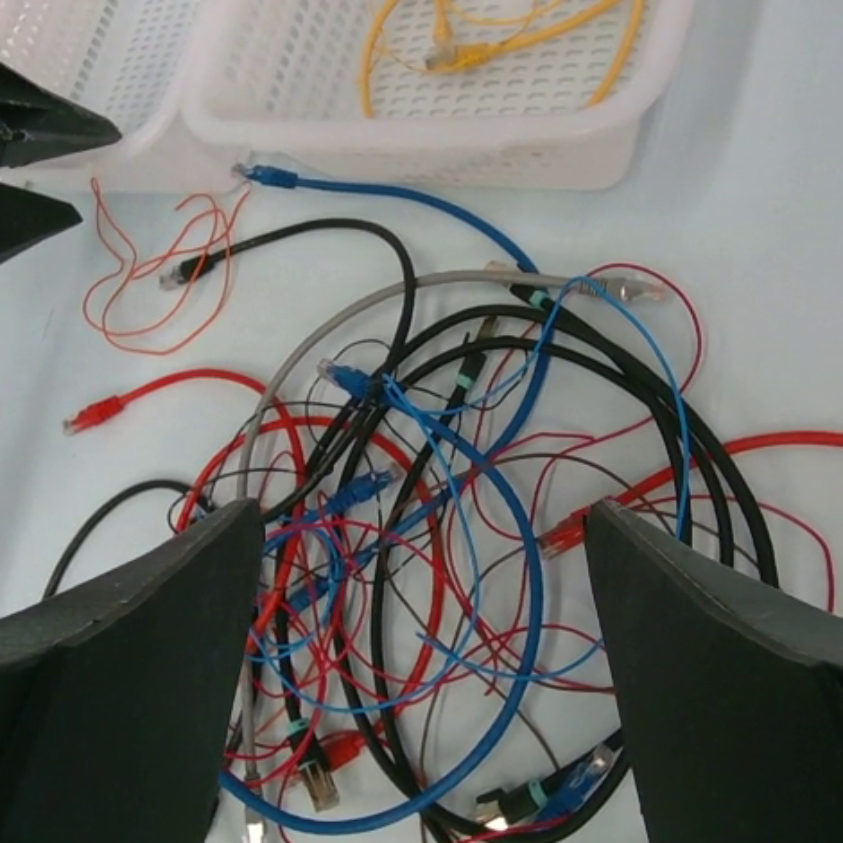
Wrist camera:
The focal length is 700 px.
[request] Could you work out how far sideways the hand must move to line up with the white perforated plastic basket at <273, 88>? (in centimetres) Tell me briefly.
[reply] Around 9.1 centimetres left.
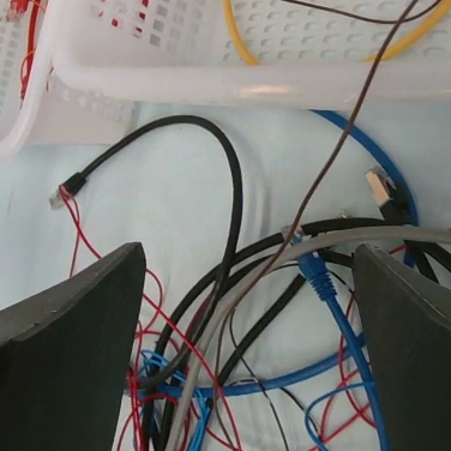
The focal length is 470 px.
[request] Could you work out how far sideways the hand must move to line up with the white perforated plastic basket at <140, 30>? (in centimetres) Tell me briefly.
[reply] Around 7.2 centimetres left.
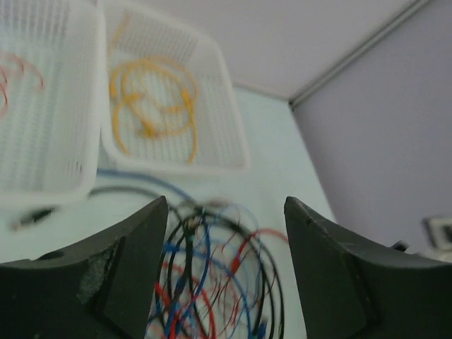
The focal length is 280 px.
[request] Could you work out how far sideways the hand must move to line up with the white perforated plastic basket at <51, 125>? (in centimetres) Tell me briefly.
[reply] Around 25.1 centimetres left.
